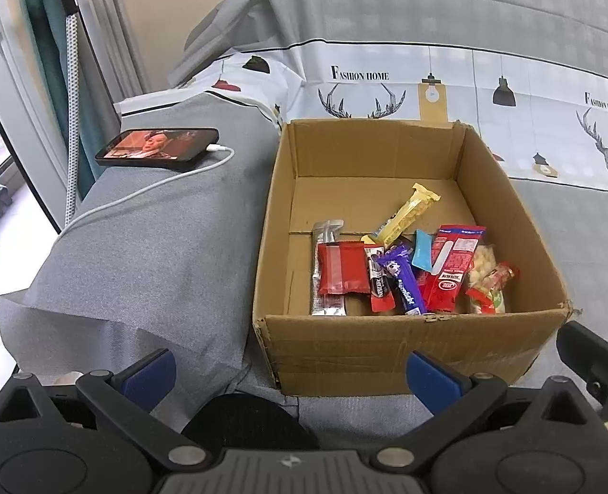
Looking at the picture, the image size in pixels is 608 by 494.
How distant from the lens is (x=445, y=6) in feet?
1.904

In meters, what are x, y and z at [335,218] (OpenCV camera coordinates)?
(0.044, -0.040, 0.494)

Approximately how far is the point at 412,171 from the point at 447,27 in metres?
0.371

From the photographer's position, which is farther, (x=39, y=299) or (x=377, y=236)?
(x=377, y=236)

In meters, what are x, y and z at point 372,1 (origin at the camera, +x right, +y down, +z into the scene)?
(0.145, -0.516, 0.602)

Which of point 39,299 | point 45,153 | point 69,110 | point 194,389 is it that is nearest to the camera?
point 39,299

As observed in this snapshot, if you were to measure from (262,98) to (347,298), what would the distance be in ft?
1.153

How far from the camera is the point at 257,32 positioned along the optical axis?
2.225 ft

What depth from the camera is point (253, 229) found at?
41.2 cm

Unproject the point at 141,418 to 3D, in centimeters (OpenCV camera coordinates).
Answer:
(-3.8, 3.9, 6.9)

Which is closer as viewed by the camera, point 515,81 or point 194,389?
point 194,389

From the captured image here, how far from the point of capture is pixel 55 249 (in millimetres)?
289

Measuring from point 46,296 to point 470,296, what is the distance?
41.5cm

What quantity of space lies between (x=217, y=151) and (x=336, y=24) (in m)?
0.466

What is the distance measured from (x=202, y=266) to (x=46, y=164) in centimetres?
92.0

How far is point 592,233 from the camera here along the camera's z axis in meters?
0.470

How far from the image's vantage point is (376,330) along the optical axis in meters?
0.265

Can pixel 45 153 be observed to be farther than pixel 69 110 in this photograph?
Yes

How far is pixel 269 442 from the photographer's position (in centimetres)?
30.1

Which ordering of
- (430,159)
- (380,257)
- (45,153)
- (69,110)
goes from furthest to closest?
(45,153) → (69,110) → (430,159) → (380,257)

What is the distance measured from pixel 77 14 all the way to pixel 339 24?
558 millimetres

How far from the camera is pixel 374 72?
2.188 feet

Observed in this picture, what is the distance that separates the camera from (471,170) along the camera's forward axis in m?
0.482
